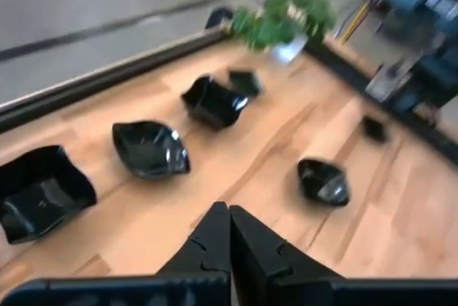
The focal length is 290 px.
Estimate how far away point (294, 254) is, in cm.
6.8
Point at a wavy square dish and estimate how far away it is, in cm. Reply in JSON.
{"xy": [35, 192], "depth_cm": 28.0}
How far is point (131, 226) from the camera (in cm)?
29.7
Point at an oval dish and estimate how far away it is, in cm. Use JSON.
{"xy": [150, 149], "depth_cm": 32.2}
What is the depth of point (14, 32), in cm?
152.3
